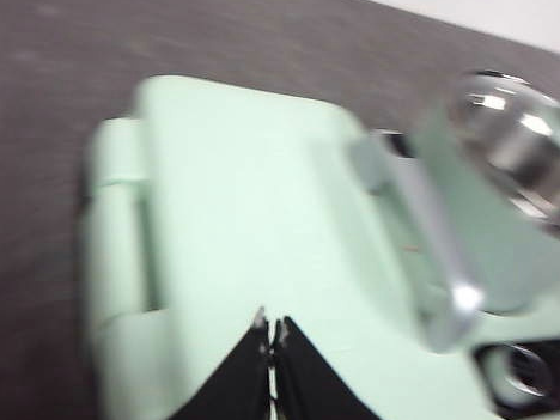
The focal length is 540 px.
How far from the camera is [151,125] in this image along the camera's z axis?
31.6cm

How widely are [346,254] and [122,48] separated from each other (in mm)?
304

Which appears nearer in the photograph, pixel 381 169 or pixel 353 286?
pixel 353 286

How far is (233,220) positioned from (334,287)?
65 mm

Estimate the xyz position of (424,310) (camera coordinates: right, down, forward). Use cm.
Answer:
(7.8, 5.4, 29.4)

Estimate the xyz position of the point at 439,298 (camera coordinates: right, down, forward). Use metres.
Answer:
(0.083, 0.046, 0.285)

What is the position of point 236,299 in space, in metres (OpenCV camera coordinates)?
(-0.021, 0.043, 0.261)

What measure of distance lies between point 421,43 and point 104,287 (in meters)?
0.653

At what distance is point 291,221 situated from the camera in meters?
0.308

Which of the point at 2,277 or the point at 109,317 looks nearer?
the point at 109,317

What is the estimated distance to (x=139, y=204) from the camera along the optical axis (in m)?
0.296

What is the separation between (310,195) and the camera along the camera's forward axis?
0.329m

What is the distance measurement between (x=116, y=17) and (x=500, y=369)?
1.437 feet

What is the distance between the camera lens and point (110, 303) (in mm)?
251

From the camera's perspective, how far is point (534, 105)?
1.251 ft

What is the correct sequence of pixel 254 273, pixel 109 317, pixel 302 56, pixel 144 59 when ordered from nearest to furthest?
1. pixel 109 317
2. pixel 254 273
3. pixel 144 59
4. pixel 302 56

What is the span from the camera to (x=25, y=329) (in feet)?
0.978

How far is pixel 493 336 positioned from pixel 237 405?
0.322 metres

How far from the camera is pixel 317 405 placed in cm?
8.4

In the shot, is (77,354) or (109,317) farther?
(77,354)

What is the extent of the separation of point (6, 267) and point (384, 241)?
8.75 inches

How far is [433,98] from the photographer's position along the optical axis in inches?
26.86

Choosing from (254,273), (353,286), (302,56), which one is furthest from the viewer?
(302,56)
